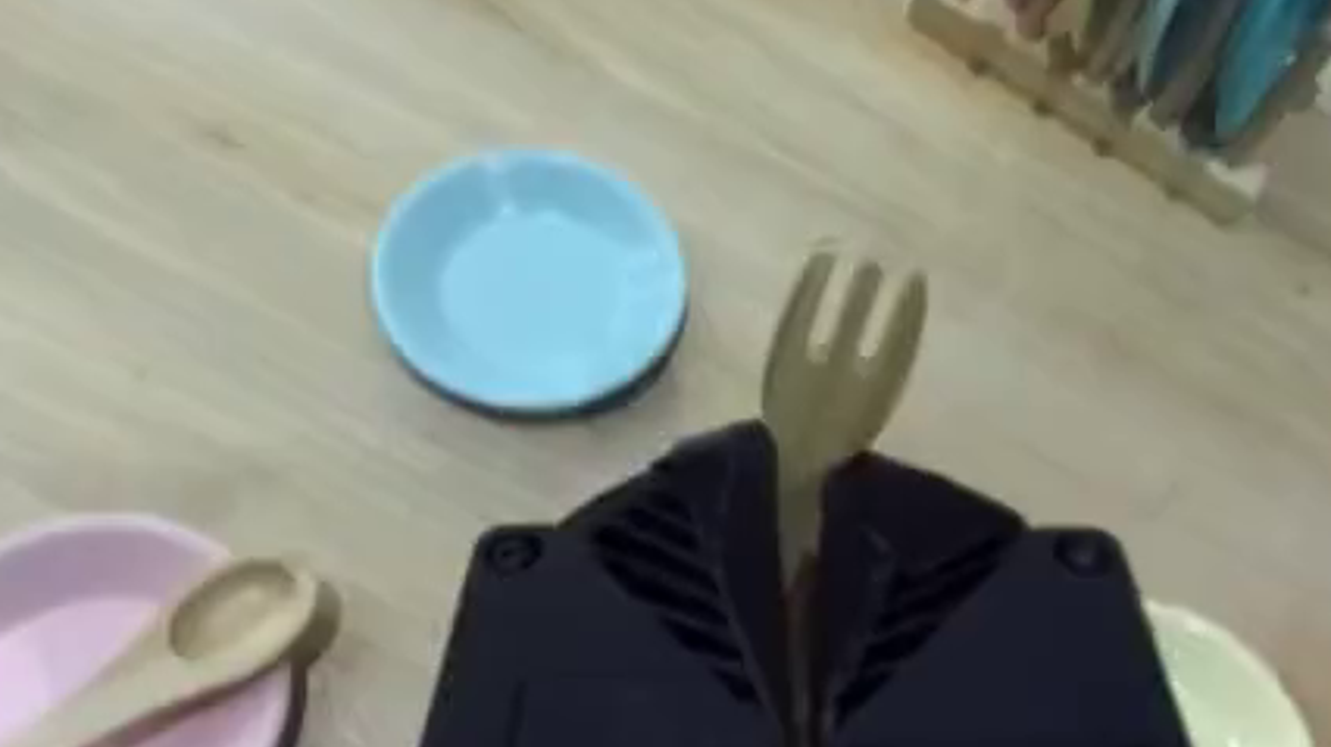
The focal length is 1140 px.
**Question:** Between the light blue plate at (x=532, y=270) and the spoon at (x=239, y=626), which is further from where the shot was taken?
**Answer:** the light blue plate

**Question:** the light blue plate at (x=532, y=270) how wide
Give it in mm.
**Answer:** about 78 mm

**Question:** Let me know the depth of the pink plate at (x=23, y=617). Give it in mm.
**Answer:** about 237 mm

